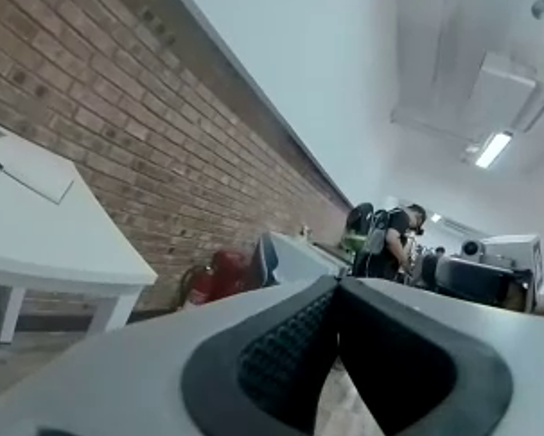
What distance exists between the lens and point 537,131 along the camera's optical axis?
2153mm

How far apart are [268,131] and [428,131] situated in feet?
10.14

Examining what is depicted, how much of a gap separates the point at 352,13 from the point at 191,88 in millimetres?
1251

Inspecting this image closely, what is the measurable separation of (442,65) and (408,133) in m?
1.96

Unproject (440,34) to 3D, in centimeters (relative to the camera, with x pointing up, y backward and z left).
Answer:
(167.4, -181.3, -155.2)

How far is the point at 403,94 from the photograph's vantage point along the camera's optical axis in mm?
3054

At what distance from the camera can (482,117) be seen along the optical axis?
7.298ft

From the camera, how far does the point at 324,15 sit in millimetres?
1222

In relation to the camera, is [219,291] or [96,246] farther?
[219,291]

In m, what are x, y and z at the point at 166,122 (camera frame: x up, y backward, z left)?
(0.373, -1.074, 0.451)

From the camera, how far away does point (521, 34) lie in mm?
1258

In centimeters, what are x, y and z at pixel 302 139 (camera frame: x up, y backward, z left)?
(52.0, -173.8, -19.3)

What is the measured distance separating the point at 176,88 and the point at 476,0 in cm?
229.0

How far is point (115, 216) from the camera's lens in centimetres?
111.5

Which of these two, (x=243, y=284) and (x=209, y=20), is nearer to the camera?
(x=209, y=20)

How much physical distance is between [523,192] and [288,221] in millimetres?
3930

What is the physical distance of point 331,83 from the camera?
65.73 inches

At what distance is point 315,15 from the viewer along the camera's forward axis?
117.2cm

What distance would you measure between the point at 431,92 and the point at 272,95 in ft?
8.41

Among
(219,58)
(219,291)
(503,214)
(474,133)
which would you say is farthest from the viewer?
(503,214)

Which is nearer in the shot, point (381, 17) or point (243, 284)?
point (243, 284)

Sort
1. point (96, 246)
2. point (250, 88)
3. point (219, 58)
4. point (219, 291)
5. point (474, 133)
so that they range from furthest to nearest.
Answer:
1. point (474, 133)
2. point (219, 291)
3. point (250, 88)
4. point (219, 58)
5. point (96, 246)

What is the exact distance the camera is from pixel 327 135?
201.5cm
